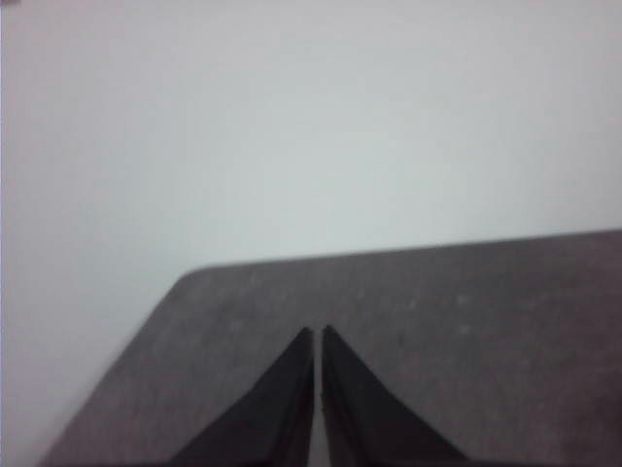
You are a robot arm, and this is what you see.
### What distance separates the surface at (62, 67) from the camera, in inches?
26.0

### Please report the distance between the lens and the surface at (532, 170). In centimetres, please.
72.4

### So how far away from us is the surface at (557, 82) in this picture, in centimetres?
68.0

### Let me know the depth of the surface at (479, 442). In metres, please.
0.365

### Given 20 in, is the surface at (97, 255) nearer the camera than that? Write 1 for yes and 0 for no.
0

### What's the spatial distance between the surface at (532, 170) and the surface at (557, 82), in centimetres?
13.8

